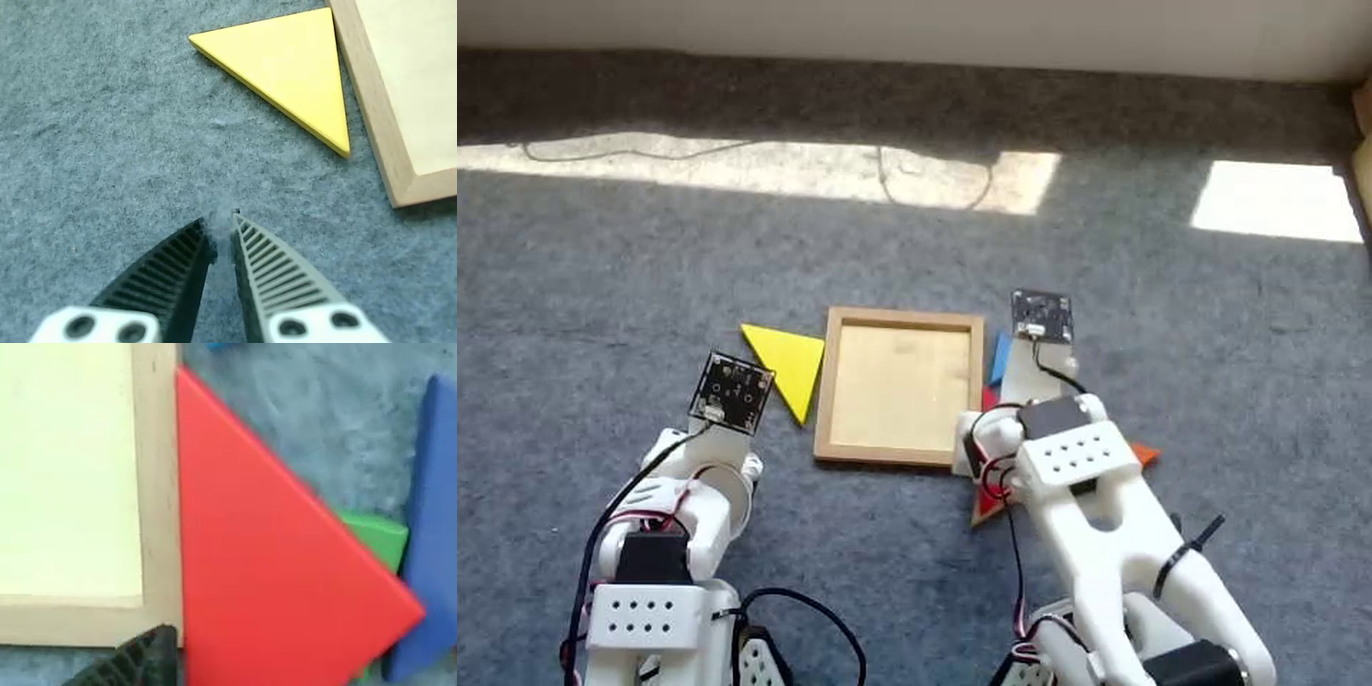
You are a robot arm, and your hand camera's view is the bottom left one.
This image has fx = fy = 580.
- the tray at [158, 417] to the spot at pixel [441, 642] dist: 0.079 meters
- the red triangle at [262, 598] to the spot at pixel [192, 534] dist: 0.020 meters
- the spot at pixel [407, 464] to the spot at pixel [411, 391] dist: 0.016 meters
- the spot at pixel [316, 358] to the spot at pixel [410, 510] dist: 0.039 meters
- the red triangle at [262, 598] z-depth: 0.124 meters
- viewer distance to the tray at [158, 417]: 0.128 meters
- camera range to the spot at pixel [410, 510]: 0.130 meters
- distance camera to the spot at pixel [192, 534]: 0.124 meters
